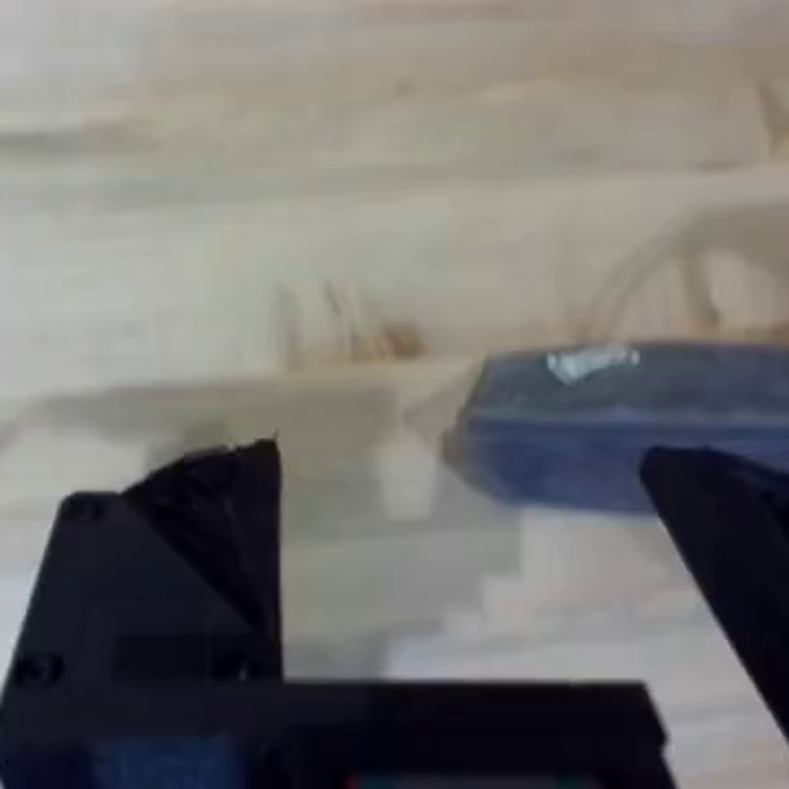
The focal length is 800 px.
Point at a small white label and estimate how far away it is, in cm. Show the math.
Position in the image: (575, 364)
Edges: (550, 371), (638, 353)
Size in pixels = √((638 − 550)² + (371 − 353)²) = 90 px
True size ≈ 4.2 cm
Distance from the camera = focal length × true size ÷ size in pixels = 800 × 4.2 ÷ 90 = 37.3 cm
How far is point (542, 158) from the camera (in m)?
0.430
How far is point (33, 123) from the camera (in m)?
0.406
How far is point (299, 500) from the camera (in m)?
0.404
